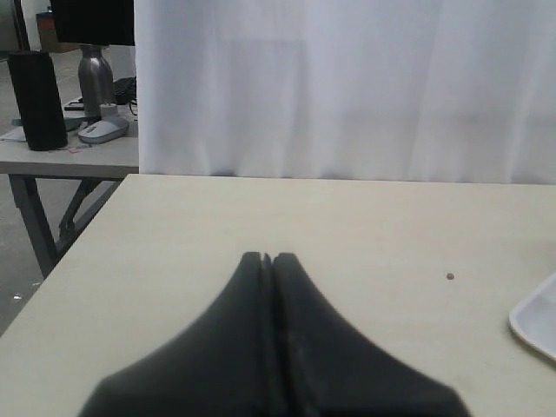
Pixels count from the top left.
How far is the surface at x=27, y=80 from where the picture was taken? Answer: 80.8 centimeters
Is the surface at x=225, y=256 farther from the camera than the surface at x=473, y=195, or is it the other way around? Answer: the surface at x=473, y=195
Tell me how far into the scene the surface at x=532, y=13 sits, measured from the camera. Answer: 58.5 centimeters
Depth order question: does the surface at x=181, y=144 come after the surface at x=91, y=268 going away from the camera? Answer: yep
how far is it the surface at x=27, y=80 to the surface at x=91, y=268 Answer: 50.5 centimeters
What's the camera depth reading for the surface at x=208, y=218? Answer: 59.0 centimeters
